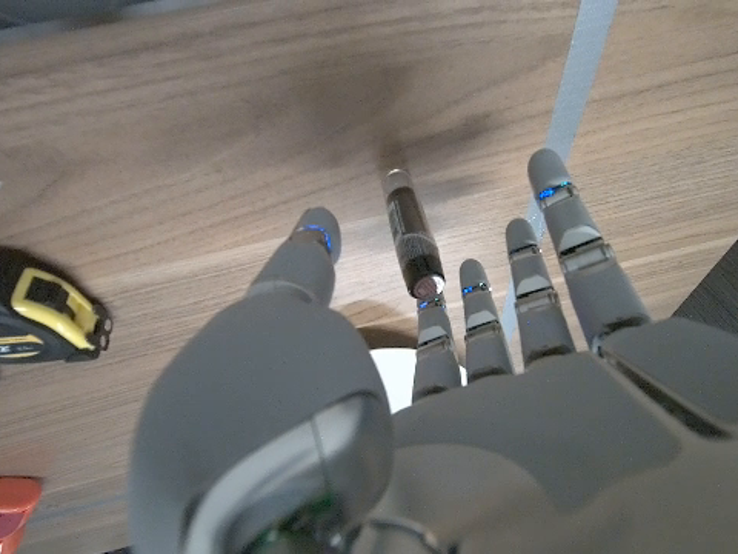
Taking depth into account, the tape measure at (6, 310) and pixel (380, 134) are 20.5 cm apart.
Of the tape measure at (6, 310) and pixel (718, 173), the one in front from the camera's view is the tape measure at (6, 310).
A string stretched from pixel (400, 203) to the lipstick at (412, 237) would measure 2.6 cm.
